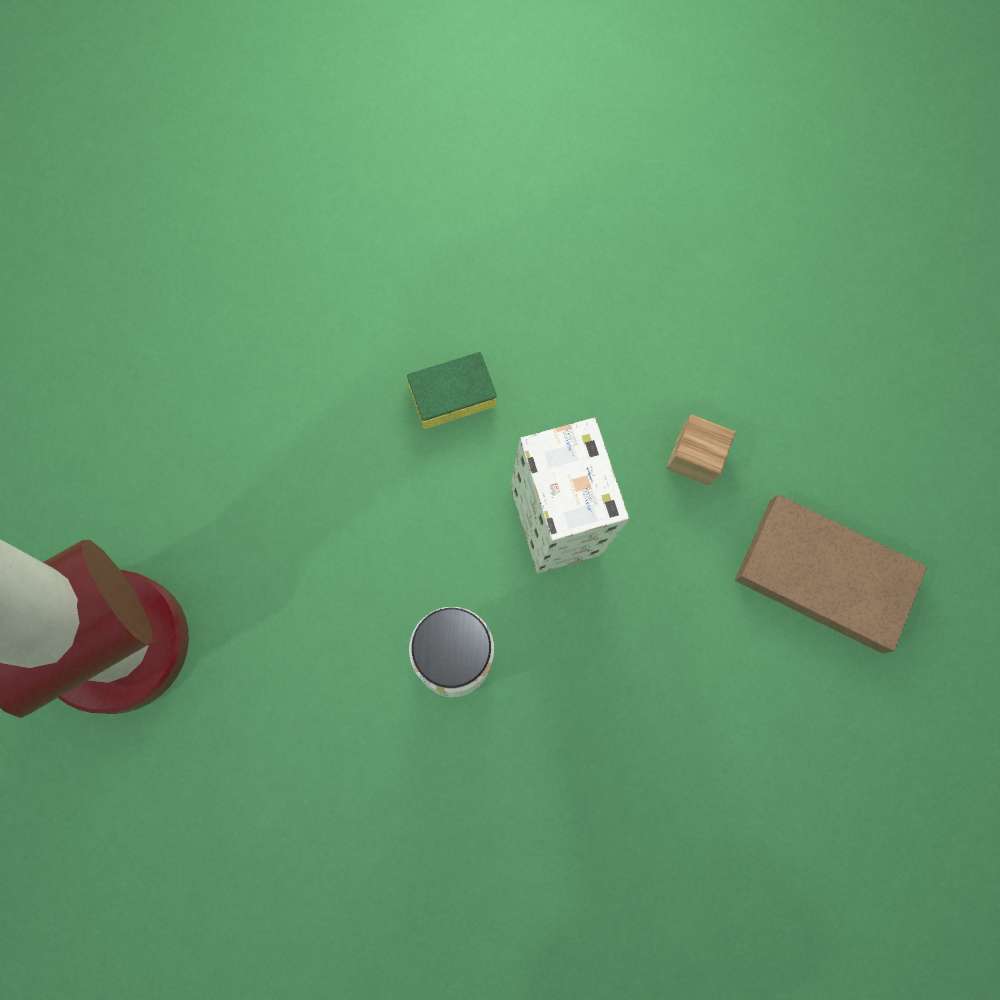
(1) Estimate the camera's range to the cube at column 701, row 450.
Solution: 98.2cm
(2) From where this photo was taken, how far away is the jar at column 451, row 651?
Solution: 82.4cm
(3) Depth reading at the box at column 567, row 495?
Solution: 83.3cm
(4) Find the distance between the surface at column 36, row 637 and the camera.
Solution: 71.8cm
